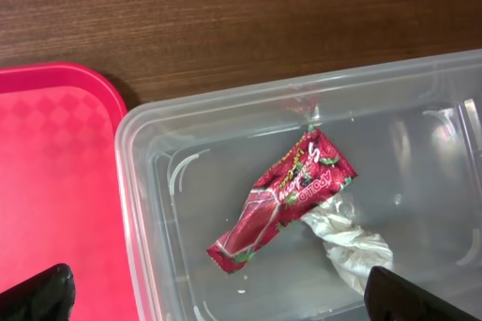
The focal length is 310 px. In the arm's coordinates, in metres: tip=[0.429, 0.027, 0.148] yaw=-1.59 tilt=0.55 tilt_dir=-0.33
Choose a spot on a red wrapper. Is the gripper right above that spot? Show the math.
Red wrapper: pixel (283, 208)
Where the gripper would land: (186, 228)
Gap right in the image ≈ 0.075 m
Gap up in the image ≈ 0.016 m
Image right, in the arm's axes = (cos(yaw), sin(yaw)) = (cos(-1.59), sin(-1.59)) = (-0.019, -1.000)
Image up, in the arm's axes = (-sin(yaw), cos(yaw)) = (1.000, -0.019)
Move = gap right × image right + gap up × image up = 0.075 × (-0.019, -1.000) + 0.016 × (1.000, -0.019) = (0.015, -0.075) m
Target = tip + move = (0.429, 0.027) + (0.015, -0.075) = (0.444, -0.048) m
Length of the move = √(0.015² + (-0.075)²) = 0.076 m
Lined up (within 0.02 m)? 0.076 ≥ 0.02, so no
